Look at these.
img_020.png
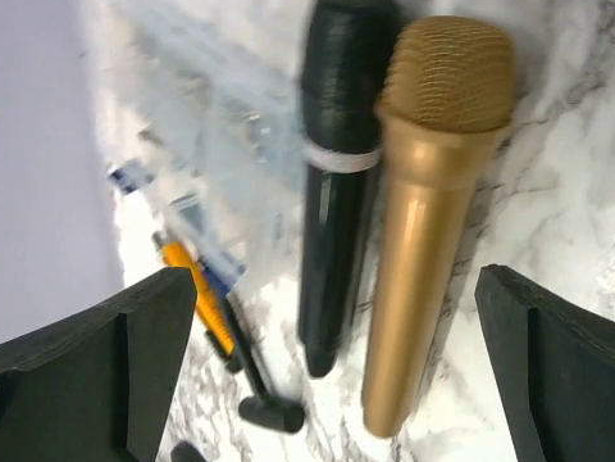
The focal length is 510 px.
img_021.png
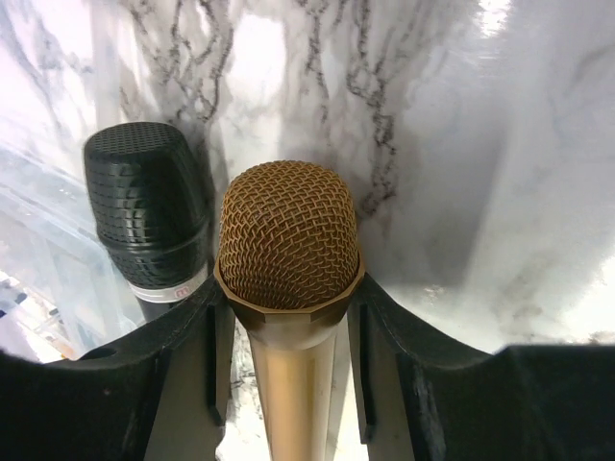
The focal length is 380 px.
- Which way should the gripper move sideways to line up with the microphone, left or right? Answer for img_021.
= left
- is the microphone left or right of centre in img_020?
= right
